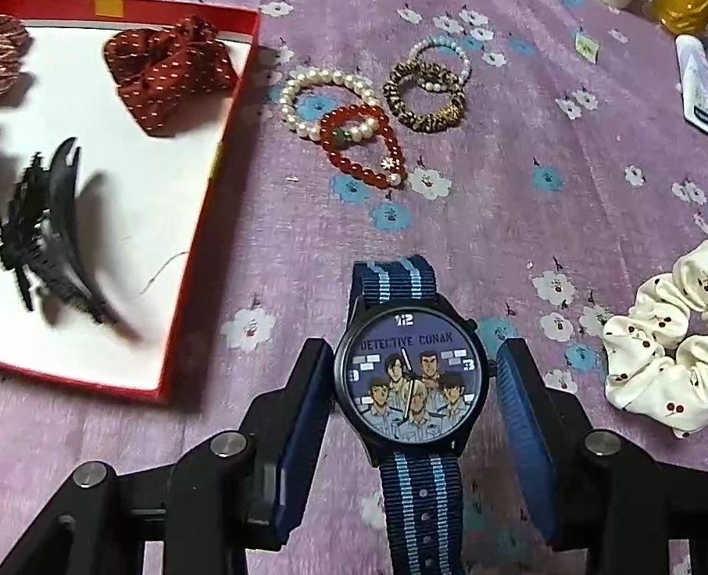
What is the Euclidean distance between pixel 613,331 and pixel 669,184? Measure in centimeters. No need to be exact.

20

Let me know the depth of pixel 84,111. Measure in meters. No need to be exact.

0.27

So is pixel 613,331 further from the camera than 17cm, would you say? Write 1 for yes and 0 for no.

1

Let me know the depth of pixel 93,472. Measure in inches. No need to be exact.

3

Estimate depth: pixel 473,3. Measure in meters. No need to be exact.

0.39

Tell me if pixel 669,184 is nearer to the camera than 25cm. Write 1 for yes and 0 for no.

0

